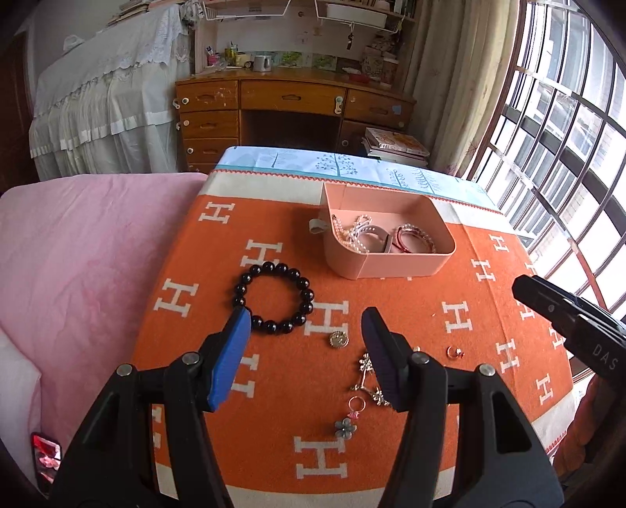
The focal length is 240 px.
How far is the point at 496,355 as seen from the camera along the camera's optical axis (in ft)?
0.722

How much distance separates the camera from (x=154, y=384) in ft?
0.206

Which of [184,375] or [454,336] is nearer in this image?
[184,375]

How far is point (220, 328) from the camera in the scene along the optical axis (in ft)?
0.755

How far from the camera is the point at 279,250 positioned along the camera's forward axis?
308 millimetres

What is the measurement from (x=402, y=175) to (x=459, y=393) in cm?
49.9

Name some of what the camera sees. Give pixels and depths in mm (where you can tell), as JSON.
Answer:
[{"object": "wooden desk", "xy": [290, 102], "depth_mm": 983}, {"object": "barred window", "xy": [567, 137]}, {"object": "black bead bracelet", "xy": [274, 299]}, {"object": "pink-stoned ring", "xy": [356, 406]}, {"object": "small ring", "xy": [455, 353]}, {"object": "pink bed", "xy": [86, 250]}]

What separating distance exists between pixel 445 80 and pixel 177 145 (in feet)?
4.745

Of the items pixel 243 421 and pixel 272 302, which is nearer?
pixel 243 421

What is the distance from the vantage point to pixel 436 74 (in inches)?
30.65

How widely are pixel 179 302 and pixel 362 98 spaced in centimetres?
111.1

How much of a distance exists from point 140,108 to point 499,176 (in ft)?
5.512

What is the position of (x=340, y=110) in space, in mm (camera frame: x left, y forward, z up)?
(-156, 1005, 642)

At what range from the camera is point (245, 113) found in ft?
3.487

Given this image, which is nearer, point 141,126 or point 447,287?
point 447,287

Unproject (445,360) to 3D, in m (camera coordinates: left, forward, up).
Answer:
(-0.159, 0.221, -0.133)

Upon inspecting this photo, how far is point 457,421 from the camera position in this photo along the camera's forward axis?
0.169m

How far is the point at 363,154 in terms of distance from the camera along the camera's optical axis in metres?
0.988
